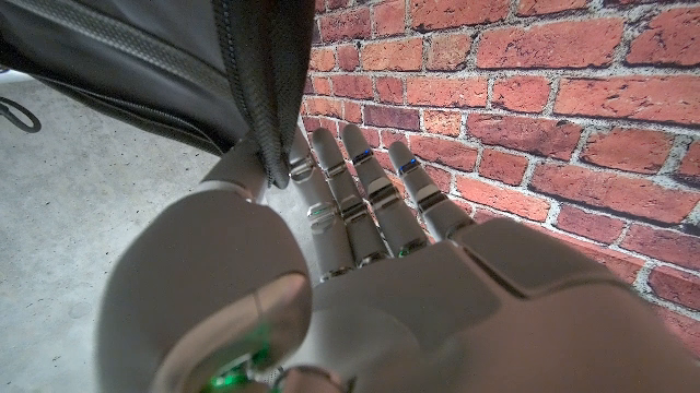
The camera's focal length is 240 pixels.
Point [566, 199] is at a depth of 45.7 cm.
Point [358, 115] sits 75.3 cm from the camera.
The range from the camera to point [310, 120] is 97.0 cm.
